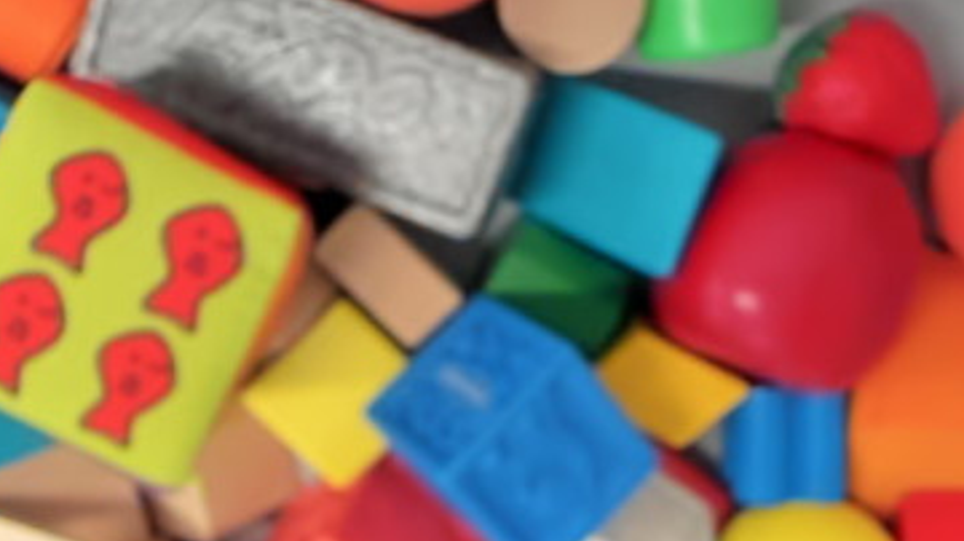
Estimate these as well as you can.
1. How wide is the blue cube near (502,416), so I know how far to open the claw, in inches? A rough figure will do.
2 in.
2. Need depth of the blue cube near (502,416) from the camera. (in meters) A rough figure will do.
0.37 m.
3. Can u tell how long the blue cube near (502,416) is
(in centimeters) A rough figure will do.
8 cm.
